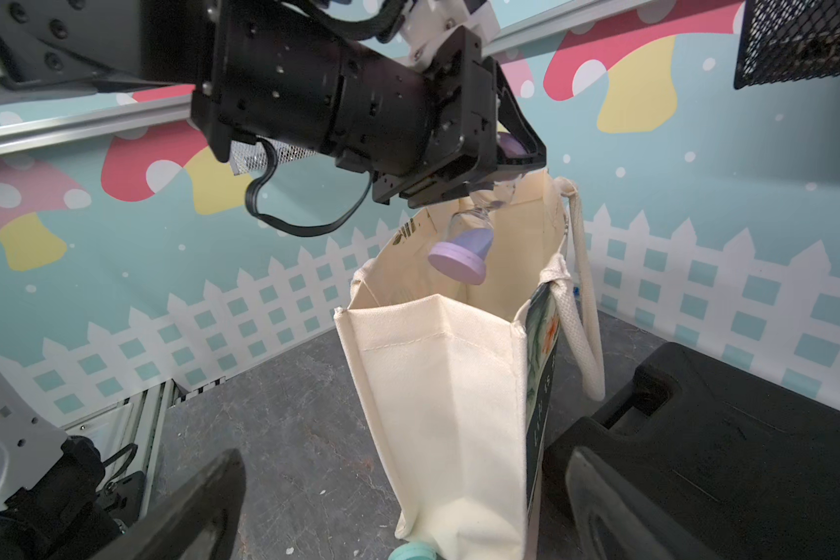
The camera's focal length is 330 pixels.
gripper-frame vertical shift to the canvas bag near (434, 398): 88 mm down
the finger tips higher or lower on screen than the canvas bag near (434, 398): lower
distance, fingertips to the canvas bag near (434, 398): 150 mm
